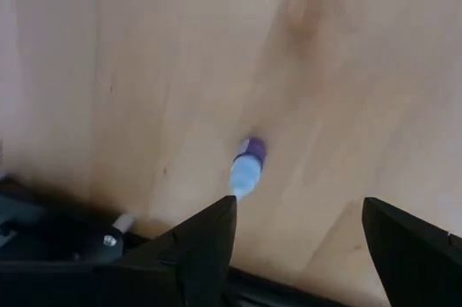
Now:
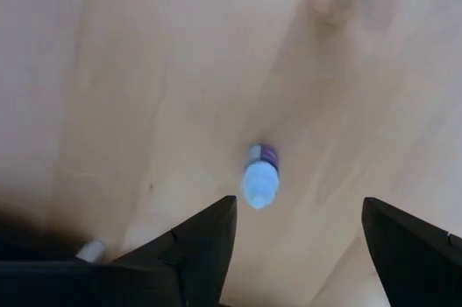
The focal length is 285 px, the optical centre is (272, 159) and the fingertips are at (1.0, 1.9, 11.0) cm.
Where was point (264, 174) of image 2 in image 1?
[247, 166]
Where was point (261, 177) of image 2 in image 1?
[245, 169]
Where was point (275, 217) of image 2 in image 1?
[267, 197]
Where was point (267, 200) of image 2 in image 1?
[249, 189]
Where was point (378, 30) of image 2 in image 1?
[348, 38]
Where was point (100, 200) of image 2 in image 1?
[128, 182]
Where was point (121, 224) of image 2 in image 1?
[145, 200]
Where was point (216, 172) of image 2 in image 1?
[215, 159]
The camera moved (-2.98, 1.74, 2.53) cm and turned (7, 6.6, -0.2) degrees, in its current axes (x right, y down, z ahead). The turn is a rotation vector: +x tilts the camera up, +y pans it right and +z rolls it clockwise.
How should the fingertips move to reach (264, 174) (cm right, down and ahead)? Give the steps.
Same point in image 1: (247, 166)
Lens distortion: small
Without the rotation = (247, 166) rotated by (-7, -6.6, 0.2) degrees = (213, 201)
Parallax in x = 213 − 264 = -51 px
Pixels from centre = 213 − 272 = -59 px
Depth = (focal length × move right − pixels from centre × move ahead) / parallax = (285 × (-2.98) − (-59) × 2.53) / (-51) = (-849.3 − (-149.27)) / (-51) = -700.03 / (-51) = 13.7 cm
Right of the camera = (x − centre x) × depth / focal length = (264 − 272) × 13.7 / 285 = -0.4 cm
Down from the camera = (y − centre y) × depth / focal length = (174 − 159) × 13.7 / 285 = 0.7 cm
Offset = (right, down, depth) − fingertips = (-0.4, 0.7, 13.7) − (1.0, 1.9, 11.0) = (-1.4, -1.2, 2.7) cm
Would the fingertips close on that exact spot? no
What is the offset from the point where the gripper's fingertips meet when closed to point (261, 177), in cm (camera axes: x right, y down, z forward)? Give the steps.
Same point in image 1: (245, 169)
Lens distortion: small
Without the rotation = (245, 169) rotated by (-7, -6.6, 0.2) degrees = (211, 205)
Parallax in x = 211 − 261 = -50 px
Pixels from centre = 211 − 272 = -61 px
Depth = (focal length × move right − pixels from centre × move ahead) / parallax = (285 × (-2.98) − (-61) × 2.53) / (-50) = (-849.3 − (-154.33)) / (-50) = -694.97 / (-50) = 13.9 cm
Right of the camera = (x − centre x) × depth / focal length = (261 − 272) × 13.9 / 285 = -0.5 cm
Down from the camera = (y − centre y) × depth / focal length = (177 − 159) × 13.9 / 285 = 0.9 cm
Offset = (right, down, depth) − fingertips = (-0.5, 0.9, 13.9) − (1.0, 1.9, 11.0) = (-1.5, -1.0, 2.9) cm
Would the fingertips close on that exact spot? no
